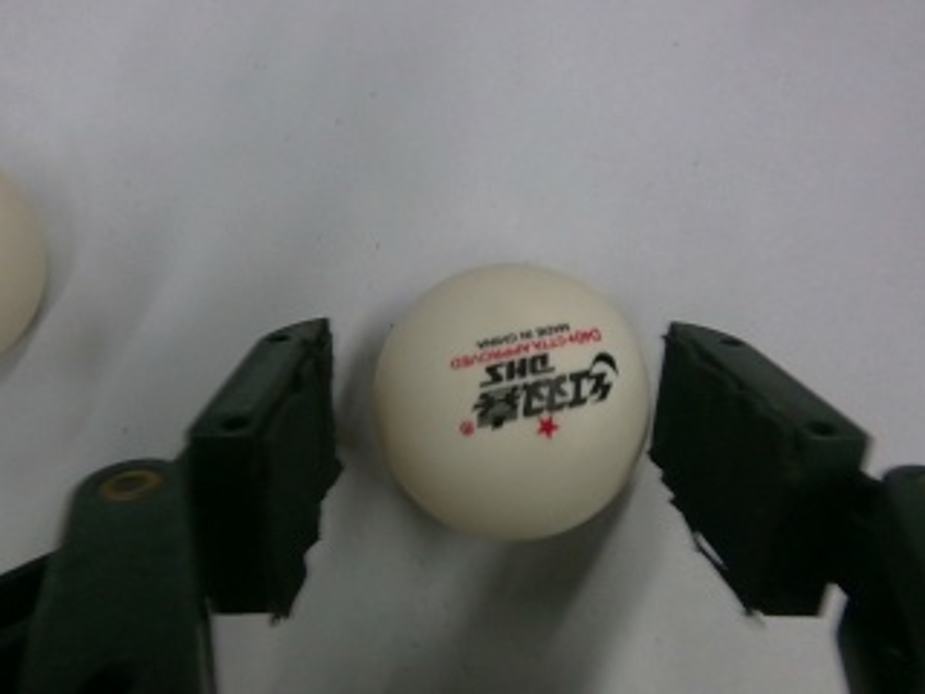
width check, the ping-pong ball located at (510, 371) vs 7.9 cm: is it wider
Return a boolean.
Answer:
False
